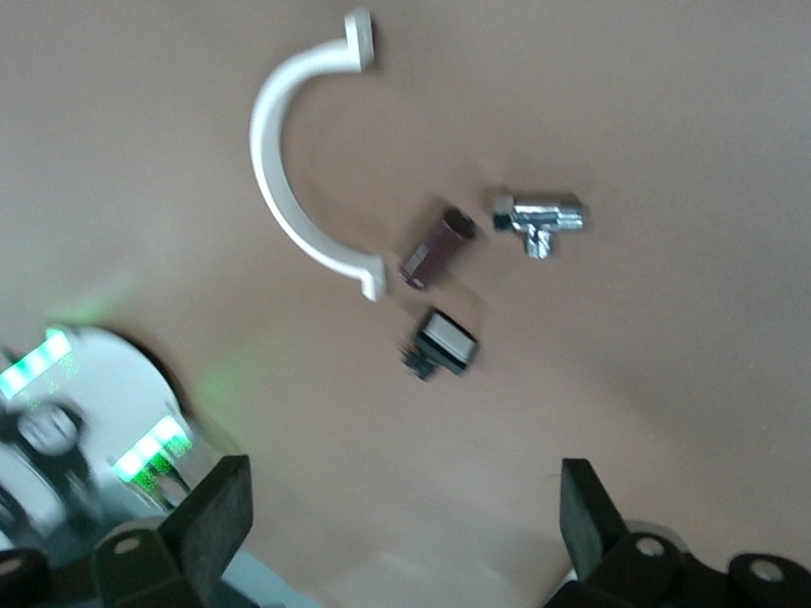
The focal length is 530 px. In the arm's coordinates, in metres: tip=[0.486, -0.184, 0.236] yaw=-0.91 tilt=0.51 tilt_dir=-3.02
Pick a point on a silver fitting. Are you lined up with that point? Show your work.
Silver fitting: at (533, 217)
Where the gripper would land: (514, 220)
Offset right in the image ≈ 0.012 m
Offset up in the image ≈ 0.004 m
Image right, in the arm's axes = (cos(yaw), sin(yaw)) = (cos(-0.91), sin(-0.91)) = (0.614, -0.790)
Image up, in the arm's axes = (-sin(yaw), cos(yaw)) = (0.790, 0.614)
Move = offset right × image right + offset up × image up = 0.012 × (0.614, -0.790) + 0.004 × (0.790, 0.614) = (0.011, -0.007) m
New position = tip + move = (0.486, -0.184) + (0.011, -0.007) = (0.497, -0.191) m
Distance to move = √(0.011² + (-0.007)²) = 0.013 m
Lined up (within 0.02 m)? 0.013 < 0.02, so yes
